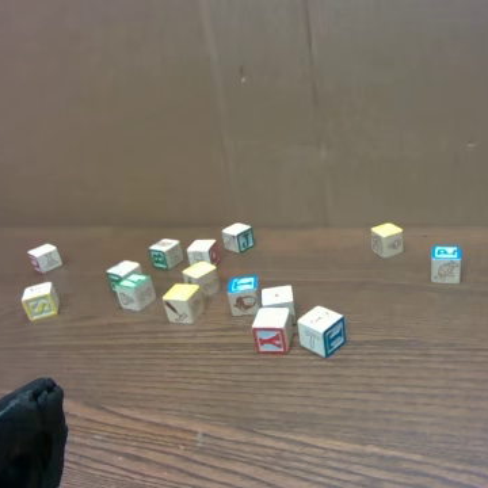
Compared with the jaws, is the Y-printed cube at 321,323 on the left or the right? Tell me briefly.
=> I'm going with right.
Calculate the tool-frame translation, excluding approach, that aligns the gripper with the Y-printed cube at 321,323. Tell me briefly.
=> Move 2.3cm to the right and 15.3cm down.
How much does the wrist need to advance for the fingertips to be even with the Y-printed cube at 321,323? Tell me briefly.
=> About 24.9cm, forward only.
